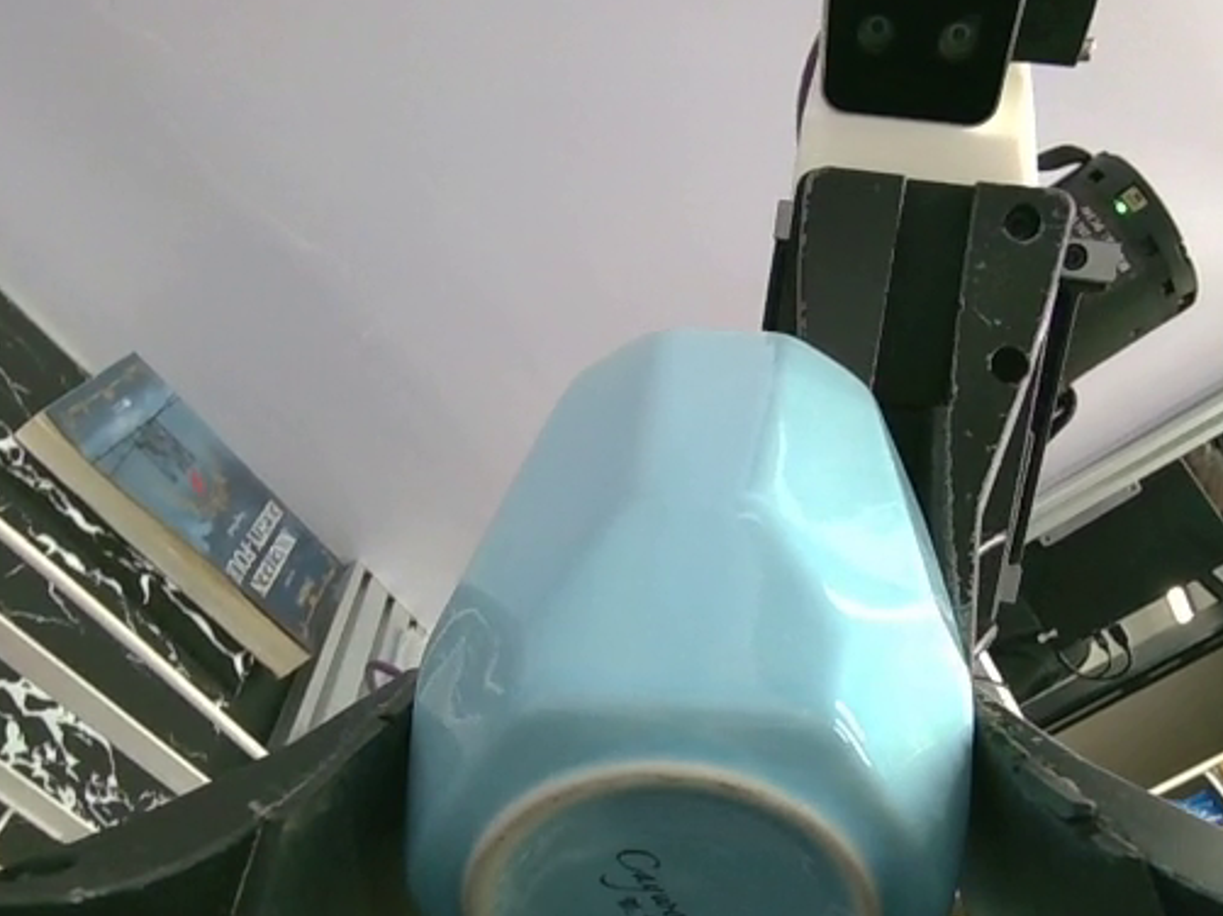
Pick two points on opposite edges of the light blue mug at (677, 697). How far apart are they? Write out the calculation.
True span ≈ 6.9 cm
Opposite edges: (420, 685), (970, 711)
Span in pixels = √((970 − 420)² + (711 − 685)²) = 551 px
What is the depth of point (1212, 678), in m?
4.090
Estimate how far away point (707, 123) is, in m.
0.662
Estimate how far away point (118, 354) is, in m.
0.663
